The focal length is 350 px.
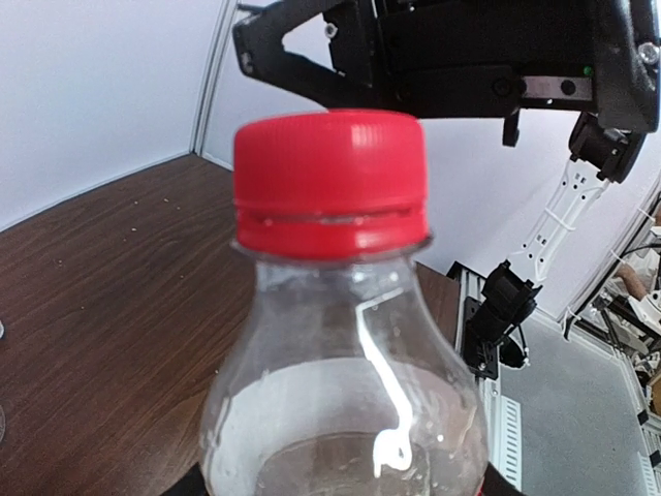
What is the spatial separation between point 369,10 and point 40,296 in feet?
1.540

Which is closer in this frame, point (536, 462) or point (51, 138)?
point (536, 462)

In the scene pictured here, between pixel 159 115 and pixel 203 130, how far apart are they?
0.160 meters

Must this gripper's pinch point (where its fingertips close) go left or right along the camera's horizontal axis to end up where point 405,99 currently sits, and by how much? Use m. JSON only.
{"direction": "right", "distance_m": 0.026}

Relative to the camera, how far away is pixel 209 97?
2.472 feet

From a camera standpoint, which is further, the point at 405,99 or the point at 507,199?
the point at 507,199

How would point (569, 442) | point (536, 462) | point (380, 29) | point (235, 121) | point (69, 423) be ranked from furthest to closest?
point (235, 121) → point (569, 442) → point (536, 462) → point (69, 423) → point (380, 29)

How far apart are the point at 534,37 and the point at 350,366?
11.8 centimetres

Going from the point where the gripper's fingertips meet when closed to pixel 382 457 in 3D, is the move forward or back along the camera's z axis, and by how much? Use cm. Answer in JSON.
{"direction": "back", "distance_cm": 3.9}

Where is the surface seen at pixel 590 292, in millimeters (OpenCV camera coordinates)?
(565, 77, 642)

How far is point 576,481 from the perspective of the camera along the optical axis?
0.356 metres

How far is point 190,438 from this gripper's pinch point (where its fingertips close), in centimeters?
26.9

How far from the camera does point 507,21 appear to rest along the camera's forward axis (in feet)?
0.301

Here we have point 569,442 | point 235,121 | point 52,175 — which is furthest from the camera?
point 235,121

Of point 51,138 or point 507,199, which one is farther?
point 507,199

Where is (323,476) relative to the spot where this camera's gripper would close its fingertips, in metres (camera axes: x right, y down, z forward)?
(-0.004, -0.015, -0.041)

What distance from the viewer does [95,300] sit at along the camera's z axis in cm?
36.3

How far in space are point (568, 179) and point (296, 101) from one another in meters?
0.562

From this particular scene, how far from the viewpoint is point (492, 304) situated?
51.8cm

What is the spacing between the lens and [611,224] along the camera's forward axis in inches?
22.60

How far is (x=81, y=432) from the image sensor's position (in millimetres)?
238

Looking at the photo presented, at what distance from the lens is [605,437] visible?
440mm

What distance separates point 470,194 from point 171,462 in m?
0.676

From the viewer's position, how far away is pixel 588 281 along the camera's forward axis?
0.644m

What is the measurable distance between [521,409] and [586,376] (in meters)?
0.266

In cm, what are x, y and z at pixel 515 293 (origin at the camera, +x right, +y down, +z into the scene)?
(26.2, 5.2, 47.0)

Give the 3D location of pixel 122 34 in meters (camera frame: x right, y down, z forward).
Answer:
(-0.386, -0.398, 0.446)
